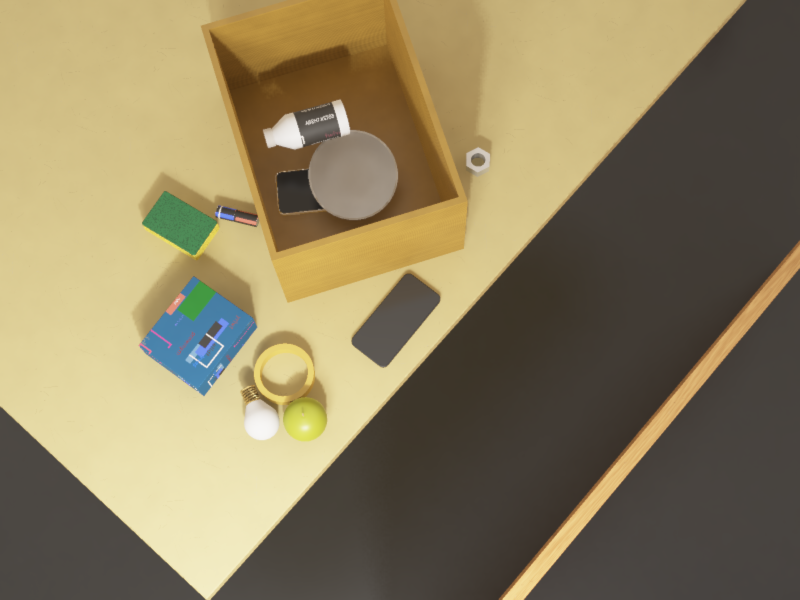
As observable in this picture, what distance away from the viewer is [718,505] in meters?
2.907

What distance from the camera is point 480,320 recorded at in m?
3.041

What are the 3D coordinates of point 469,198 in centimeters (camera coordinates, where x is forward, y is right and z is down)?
(212.7, 11.5, -16.8)

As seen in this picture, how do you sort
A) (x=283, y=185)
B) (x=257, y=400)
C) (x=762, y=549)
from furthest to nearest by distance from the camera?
(x=762, y=549) → (x=283, y=185) → (x=257, y=400)

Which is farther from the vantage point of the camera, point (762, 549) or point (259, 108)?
point (762, 549)

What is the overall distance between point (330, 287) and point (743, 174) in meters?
1.444

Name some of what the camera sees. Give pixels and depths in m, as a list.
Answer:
- phone (395,320): 2.063 m

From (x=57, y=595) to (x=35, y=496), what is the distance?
0.231 metres

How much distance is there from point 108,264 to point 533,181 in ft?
2.337

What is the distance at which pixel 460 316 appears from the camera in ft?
6.815

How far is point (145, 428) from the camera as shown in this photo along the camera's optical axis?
6.664ft

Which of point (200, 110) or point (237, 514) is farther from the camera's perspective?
point (200, 110)

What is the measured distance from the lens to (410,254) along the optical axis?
2.044m

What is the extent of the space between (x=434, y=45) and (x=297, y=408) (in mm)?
681

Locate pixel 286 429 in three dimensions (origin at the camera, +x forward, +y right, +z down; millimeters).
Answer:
(1984, -175, 199)

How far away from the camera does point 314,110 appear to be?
203.9 cm

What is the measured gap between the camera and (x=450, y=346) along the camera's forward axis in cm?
302.5

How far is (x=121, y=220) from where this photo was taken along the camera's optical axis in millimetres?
2130
